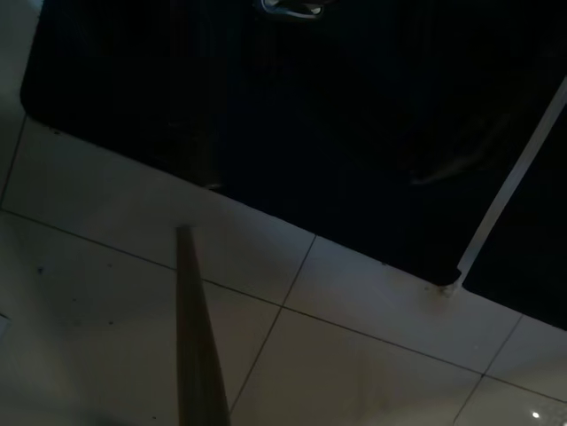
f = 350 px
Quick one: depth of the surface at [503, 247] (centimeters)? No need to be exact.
78cm

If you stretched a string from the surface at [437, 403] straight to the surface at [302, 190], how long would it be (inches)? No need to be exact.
26in

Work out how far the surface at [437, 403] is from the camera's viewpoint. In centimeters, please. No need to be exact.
88cm

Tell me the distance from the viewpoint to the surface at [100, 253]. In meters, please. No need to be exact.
0.68m

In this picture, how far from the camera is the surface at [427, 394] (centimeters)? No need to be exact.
87cm

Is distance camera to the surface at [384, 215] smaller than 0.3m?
no

